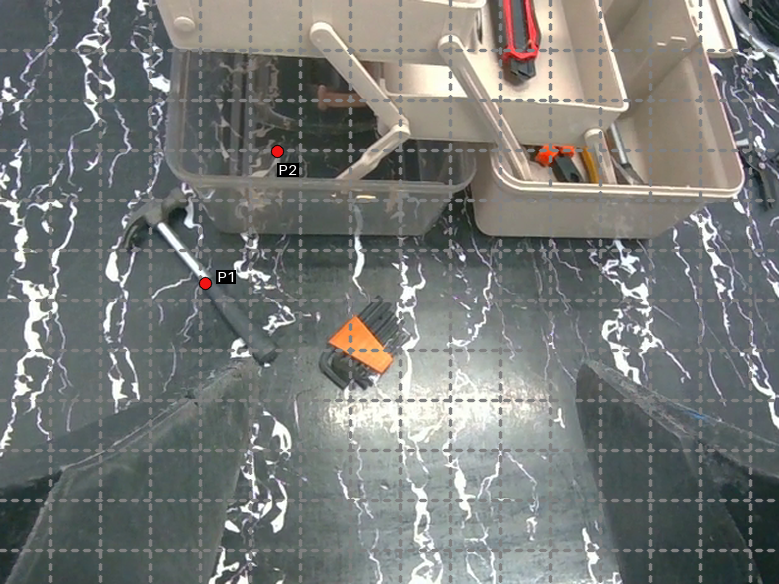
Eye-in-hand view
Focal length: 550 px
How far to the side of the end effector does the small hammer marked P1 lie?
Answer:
For the small hammer marked P1: 0.17 m to the left.
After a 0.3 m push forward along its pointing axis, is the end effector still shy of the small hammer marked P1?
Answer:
nope
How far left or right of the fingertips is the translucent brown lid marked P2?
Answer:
Maybe 0.13 m to the left.
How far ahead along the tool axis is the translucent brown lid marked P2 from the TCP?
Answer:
0.35 m in the pointing direction.
